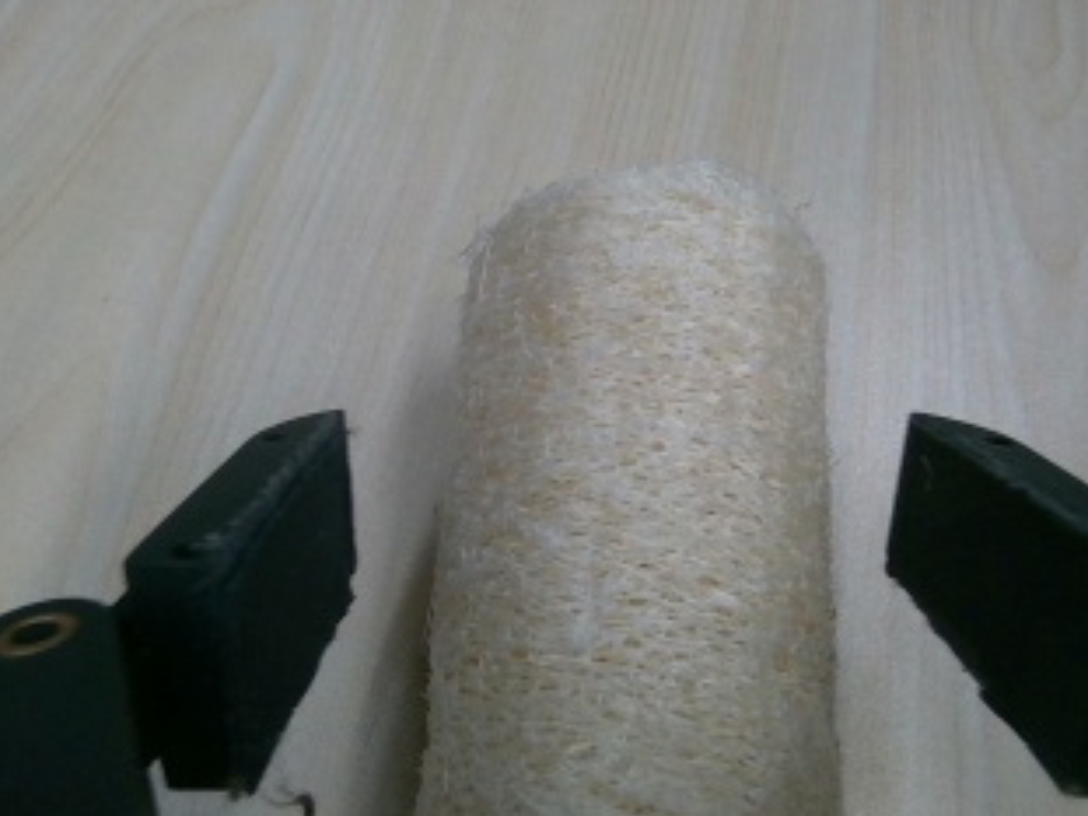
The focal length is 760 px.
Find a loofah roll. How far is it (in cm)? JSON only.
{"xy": [631, 691], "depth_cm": 6.9}
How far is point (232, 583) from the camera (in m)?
0.06
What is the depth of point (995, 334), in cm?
13.8
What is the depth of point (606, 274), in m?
0.09
